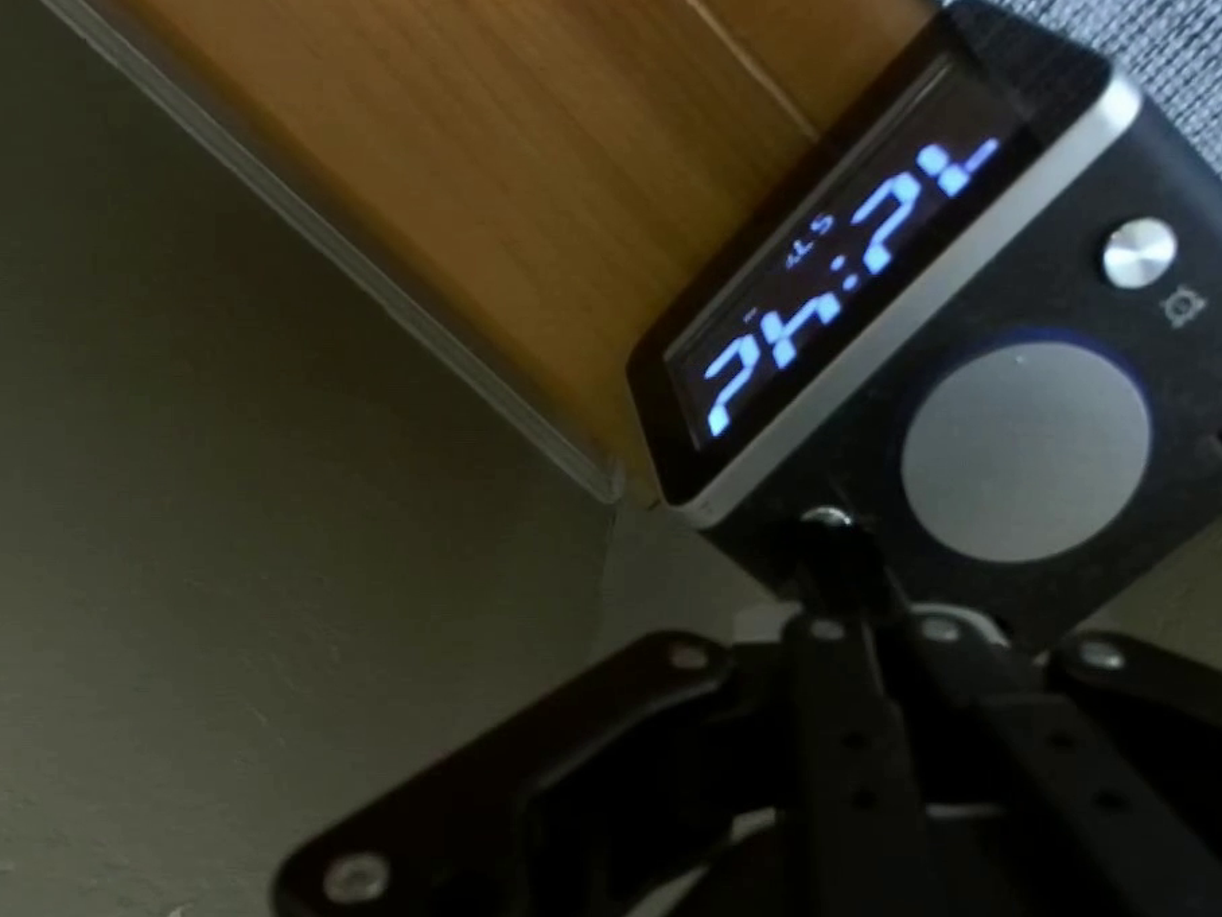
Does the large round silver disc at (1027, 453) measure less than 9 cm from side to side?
yes

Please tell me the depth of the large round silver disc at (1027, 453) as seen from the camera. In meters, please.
It's about 0.160 m away.

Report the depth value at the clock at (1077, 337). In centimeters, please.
I'd estimate 15.4 cm.

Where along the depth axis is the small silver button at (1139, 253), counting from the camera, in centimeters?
Roughly 14.7 cm.

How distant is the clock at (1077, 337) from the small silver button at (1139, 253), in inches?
0.6 in

